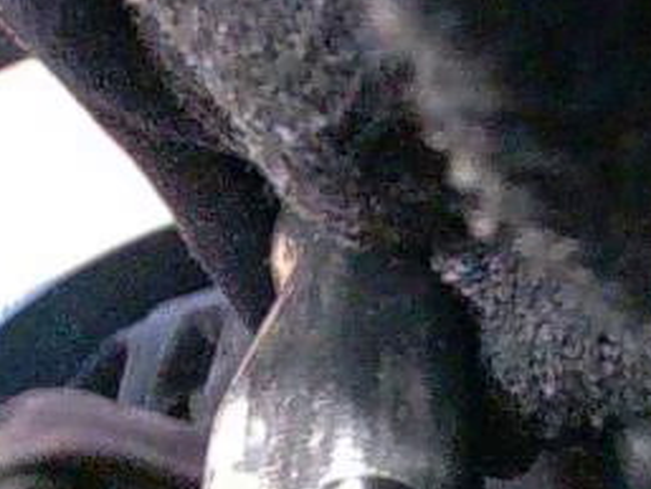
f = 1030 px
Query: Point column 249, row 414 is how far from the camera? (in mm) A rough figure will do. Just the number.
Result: 61
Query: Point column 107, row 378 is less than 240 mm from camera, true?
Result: Nope
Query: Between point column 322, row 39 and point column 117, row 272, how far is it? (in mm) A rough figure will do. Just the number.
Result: 429
